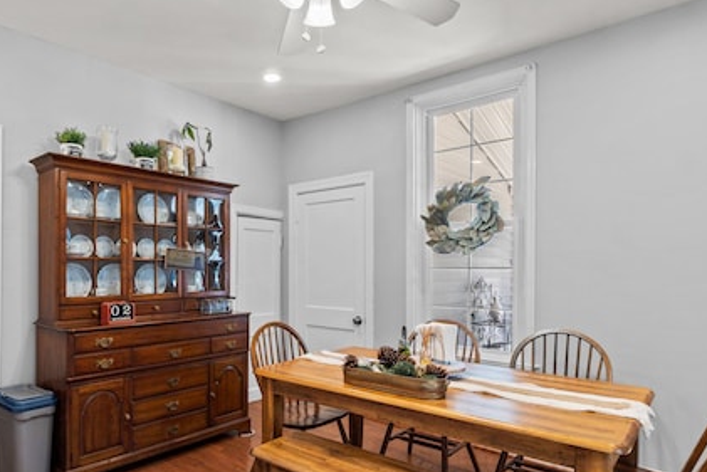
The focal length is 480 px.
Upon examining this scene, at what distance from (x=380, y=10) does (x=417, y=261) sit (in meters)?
1.90

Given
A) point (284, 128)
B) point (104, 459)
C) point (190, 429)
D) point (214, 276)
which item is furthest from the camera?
point (284, 128)

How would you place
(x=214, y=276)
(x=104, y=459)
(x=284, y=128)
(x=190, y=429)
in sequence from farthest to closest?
(x=284, y=128) > (x=214, y=276) > (x=190, y=429) > (x=104, y=459)

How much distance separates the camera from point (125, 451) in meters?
2.78

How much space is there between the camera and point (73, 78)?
3173mm

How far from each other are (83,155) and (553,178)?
10.3 ft

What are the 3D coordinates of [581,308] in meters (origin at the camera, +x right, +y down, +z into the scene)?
(1.44, 0.48, 3.32)

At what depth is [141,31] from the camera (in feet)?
9.83

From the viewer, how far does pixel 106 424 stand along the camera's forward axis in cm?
270

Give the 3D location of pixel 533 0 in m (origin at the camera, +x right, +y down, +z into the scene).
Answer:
(0.98, -1.31, 2.97)

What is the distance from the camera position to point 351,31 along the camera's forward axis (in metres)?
3.17

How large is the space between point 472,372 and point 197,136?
9.56ft

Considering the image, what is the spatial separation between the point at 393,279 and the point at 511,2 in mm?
2120

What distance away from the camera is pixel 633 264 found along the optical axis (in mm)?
3175

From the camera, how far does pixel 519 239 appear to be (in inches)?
142

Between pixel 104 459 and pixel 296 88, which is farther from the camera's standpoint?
pixel 296 88

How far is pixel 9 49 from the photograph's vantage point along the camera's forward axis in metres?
2.86

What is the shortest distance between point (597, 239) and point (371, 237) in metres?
1.67

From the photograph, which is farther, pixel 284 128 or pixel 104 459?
pixel 284 128

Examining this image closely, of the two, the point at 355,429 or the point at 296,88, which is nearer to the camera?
the point at 355,429

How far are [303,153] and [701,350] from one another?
133 inches

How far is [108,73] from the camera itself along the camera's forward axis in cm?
339

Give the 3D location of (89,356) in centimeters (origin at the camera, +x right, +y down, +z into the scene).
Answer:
(-158, 72, 265)
